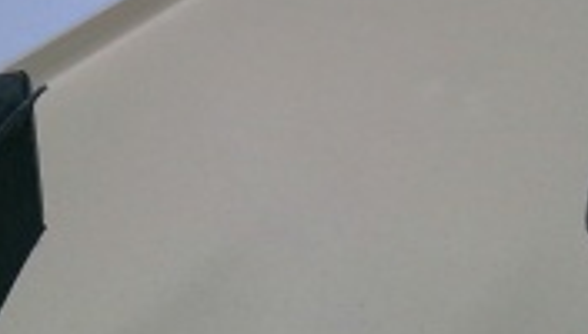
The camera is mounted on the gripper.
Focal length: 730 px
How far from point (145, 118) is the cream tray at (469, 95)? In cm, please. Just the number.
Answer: 11.3
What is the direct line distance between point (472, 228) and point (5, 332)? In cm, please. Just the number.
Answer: 13.1
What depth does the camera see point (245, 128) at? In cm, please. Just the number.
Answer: 24.7
